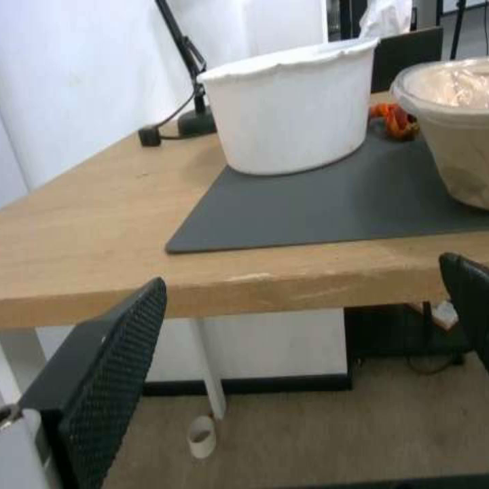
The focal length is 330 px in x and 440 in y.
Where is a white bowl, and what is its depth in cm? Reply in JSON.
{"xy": [289, 109], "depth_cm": 33.3}
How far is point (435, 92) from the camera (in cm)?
30.9
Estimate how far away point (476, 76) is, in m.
0.313
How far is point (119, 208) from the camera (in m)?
0.383
